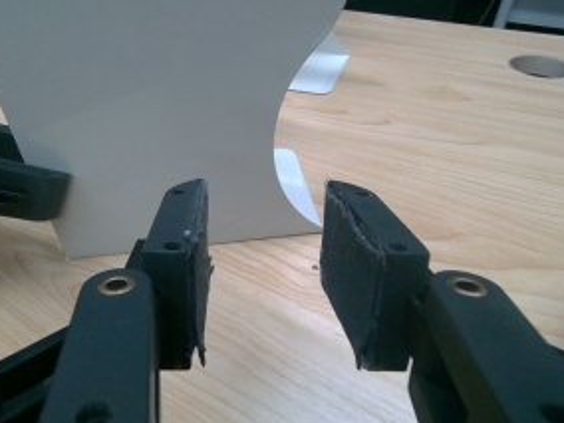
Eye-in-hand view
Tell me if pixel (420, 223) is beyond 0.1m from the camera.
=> yes
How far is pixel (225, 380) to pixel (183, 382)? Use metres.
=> 0.017m
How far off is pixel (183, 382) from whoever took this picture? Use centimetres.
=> 17.1cm
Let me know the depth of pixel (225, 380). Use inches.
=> 6.8in
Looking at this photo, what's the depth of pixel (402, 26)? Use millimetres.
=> 478mm
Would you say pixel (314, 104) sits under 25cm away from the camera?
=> no
